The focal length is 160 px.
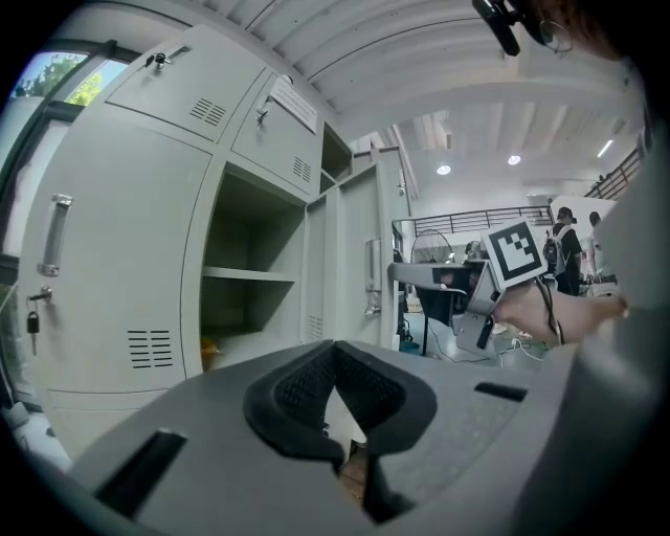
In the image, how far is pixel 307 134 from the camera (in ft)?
1.49

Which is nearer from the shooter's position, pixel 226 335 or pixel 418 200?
pixel 226 335

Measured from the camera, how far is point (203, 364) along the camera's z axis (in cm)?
24.2

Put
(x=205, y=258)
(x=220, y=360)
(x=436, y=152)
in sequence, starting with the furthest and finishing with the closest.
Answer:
(x=436, y=152), (x=205, y=258), (x=220, y=360)

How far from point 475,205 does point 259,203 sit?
7.03m

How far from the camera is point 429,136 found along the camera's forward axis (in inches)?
129.57

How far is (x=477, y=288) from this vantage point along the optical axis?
0.430 ft

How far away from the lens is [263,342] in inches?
17.49

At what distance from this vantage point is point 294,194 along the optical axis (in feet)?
1.33

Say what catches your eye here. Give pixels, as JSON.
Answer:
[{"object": "bar handle", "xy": [54, 236]}, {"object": "shut door", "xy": [116, 273]}]

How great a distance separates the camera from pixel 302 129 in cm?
43.4

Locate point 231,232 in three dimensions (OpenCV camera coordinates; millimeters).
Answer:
(-435, -134, 609)

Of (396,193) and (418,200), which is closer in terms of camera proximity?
(396,193)

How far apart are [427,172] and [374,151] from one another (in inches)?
223.26

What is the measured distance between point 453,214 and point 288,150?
21.444ft

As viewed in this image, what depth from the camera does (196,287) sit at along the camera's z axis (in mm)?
213

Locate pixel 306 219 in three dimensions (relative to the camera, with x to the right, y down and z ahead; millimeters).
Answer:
(-77, -129, 443)

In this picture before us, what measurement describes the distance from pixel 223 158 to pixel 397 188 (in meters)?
0.66
